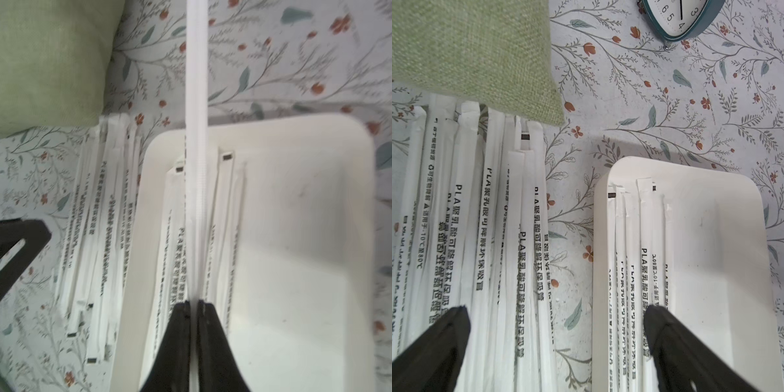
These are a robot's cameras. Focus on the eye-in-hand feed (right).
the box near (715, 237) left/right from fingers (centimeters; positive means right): +17
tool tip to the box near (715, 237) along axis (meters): 0.14
